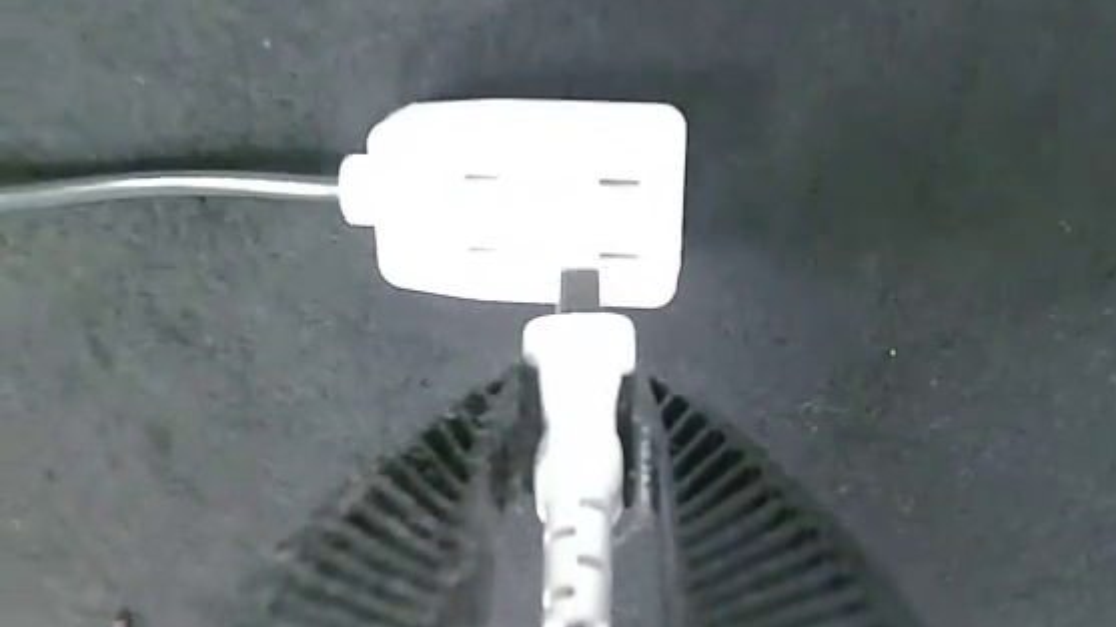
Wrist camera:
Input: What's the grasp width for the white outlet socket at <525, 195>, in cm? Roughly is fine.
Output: Somewhere near 3 centimeters.
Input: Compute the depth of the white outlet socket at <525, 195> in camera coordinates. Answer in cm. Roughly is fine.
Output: The white outlet socket at <525, 195> sits about 14 centimeters away.
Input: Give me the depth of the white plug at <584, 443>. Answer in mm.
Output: Roughly 123 millimeters.
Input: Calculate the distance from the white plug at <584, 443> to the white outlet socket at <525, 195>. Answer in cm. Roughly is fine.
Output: My estimate is 4 centimeters.
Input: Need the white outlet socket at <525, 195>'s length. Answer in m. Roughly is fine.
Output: About 0.06 meters.
